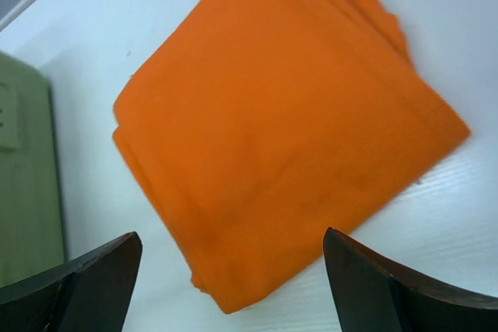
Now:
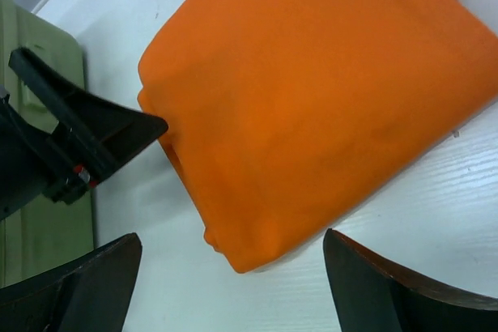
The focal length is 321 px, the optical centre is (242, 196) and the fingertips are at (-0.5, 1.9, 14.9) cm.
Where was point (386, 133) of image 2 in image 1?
[360, 181]
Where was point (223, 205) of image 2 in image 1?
[208, 249]
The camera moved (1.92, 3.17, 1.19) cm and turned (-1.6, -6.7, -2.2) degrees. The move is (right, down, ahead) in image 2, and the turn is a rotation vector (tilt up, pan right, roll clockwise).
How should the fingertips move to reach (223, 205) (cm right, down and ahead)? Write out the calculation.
In image 1: (208, 249)
Lens distortion: small
Corrected for the turn = (208, 249) rotated by (1.6, 6.7, 2.2) degrees = (244, 239)
Parallax in y = 239 - 205 = 34 px
Pixels from centre = 239 - 196 = 43 px
Depth = (focal length · move down - pixels from centre · move ahead) / parallax = (321 · 3.17 - 43 · 1.19) / 34 = (1017.57 - 51.17) / 34 = 966.4 / 34 = 28.4 cm
Right of the camera = (x - centre x) · depth / focal length = (223 - 242) · 28.4 / 321 = -1.7 cm
Down from the camera = (y - centre y) · depth / focal length = (205 - 196) · 28.4 / 321 = 0.8 cm
From the fingertips = (right, down, depth) - fingertips = (-1.7, 0.8, 28.4) - (-0.5, 1.9, 14.9) = (-1.2, -1.1, 13.5) cm
Between the fingers? no
